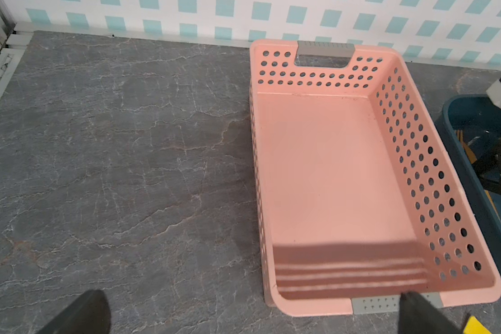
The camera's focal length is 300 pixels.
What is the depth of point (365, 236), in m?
0.357
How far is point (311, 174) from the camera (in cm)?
39.1
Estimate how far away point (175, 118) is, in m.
0.415
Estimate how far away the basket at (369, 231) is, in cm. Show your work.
True size ≈ 30.2 cm
Opposite edges: (364, 46), (384, 311)
Size in the image = √((384 - 364)² + (311 - 46)²) = 266 px
Depth = focal length × true size / size in the image = 300 × 30.2 / 266 = 34.1 cm
